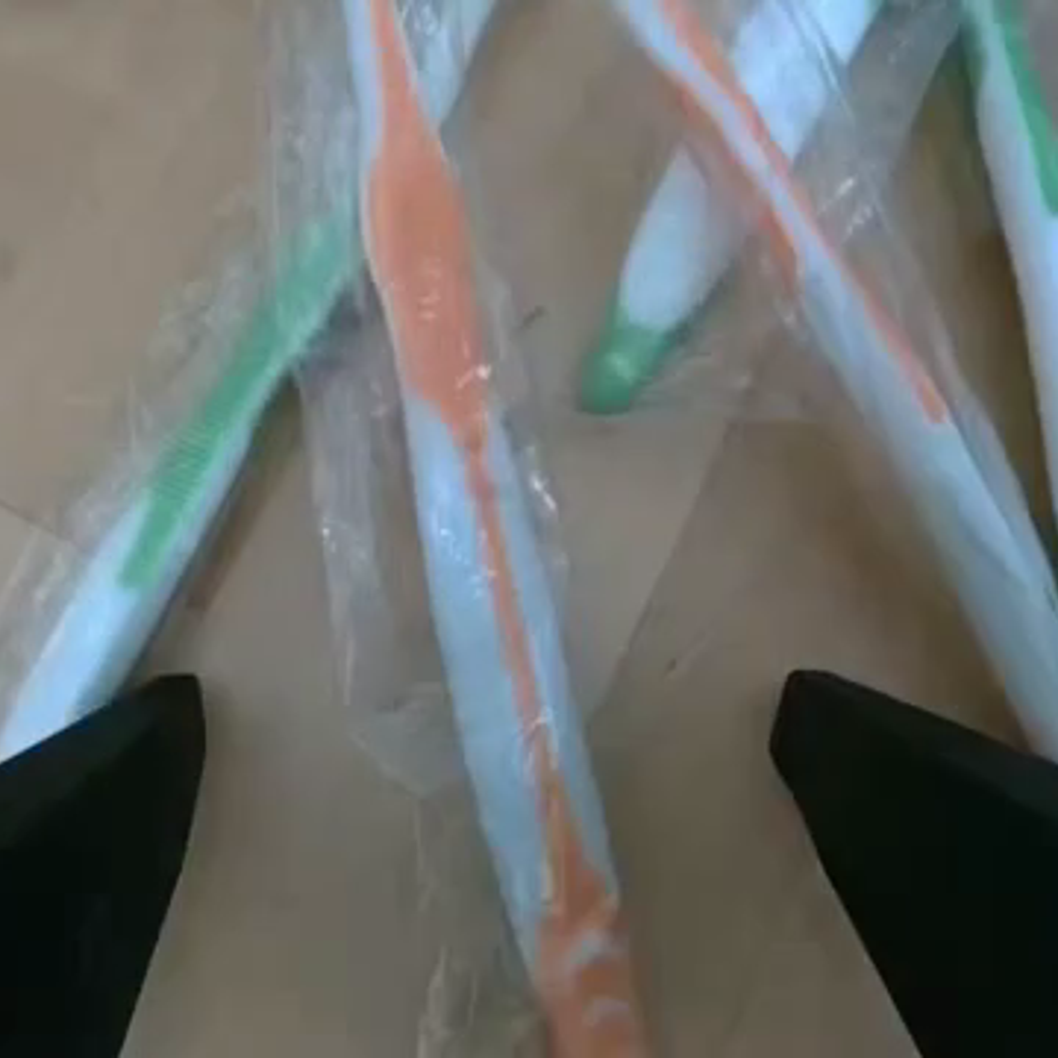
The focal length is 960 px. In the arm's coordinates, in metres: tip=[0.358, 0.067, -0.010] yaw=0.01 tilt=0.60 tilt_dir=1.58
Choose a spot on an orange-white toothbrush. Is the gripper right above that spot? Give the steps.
Orange-white toothbrush: at (468, 533)
Where the gripper would land: (489, 704)
Gap right in the picture ~ -0.002 m
Gap up in the picture ~ 0.017 m
Picture right, in the arm's axes = (cos(yaw), sin(yaw)) = (cos(0.01), sin(0.01)) = (1.000, 0.010)
Picture up, in the arm's axes = (-sin(yaw), cos(yaw)) = (-0.010, 1.000)
Move = gap right * picture right + gap up * picture up = -0.002 * (1.000, 0.010) + 0.017 * (-0.010, 1.000) = (-0.002, 0.017) m
New position = tip + move = (0.358, 0.067) + (-0.002, 0.017) = (0.356, 0.084) m
Distance to move = sqrt((-0.002)**2 + 0.017**2) = 0.017 m
Lined up (within 0.02 m)? 0.017 < 0.02, so yes
